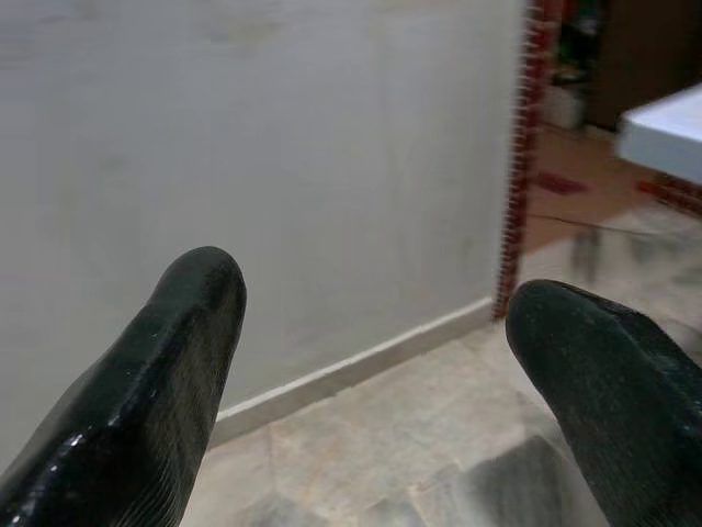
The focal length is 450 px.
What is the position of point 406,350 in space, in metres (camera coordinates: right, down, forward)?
(0.131, 0.214, 1.113)

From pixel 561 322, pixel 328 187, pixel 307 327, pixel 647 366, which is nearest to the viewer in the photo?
pixel 647 366

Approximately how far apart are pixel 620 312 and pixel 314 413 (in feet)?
3.389

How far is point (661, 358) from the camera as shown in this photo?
6.6cm

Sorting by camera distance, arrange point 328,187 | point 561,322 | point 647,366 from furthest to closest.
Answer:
point 328,187 → point 561,322 → point 647,366

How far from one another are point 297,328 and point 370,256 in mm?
214

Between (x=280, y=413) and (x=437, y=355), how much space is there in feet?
1.354

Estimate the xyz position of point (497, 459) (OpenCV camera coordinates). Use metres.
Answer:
(0.297, 0.401, 0.915)

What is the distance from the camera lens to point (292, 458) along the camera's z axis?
37.78 inches

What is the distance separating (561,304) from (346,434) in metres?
0.977

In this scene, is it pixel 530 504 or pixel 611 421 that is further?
pixel 530 504

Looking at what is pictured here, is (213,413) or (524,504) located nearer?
(213,413)

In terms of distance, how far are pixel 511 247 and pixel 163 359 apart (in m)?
1.092

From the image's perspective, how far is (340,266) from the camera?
2.945 feet

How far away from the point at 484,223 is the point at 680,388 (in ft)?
3.277

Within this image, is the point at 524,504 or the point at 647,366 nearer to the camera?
the point at 647,366

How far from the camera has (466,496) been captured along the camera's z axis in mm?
866

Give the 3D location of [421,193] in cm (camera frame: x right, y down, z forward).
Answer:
(13.7, -14.5, 90.0)

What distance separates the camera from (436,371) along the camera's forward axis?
3.594 feet

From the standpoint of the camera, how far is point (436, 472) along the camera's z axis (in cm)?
90.6

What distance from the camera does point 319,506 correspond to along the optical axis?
2.872 ft

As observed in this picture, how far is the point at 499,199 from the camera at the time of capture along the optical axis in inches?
39.46

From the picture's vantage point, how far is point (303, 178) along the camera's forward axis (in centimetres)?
78.8
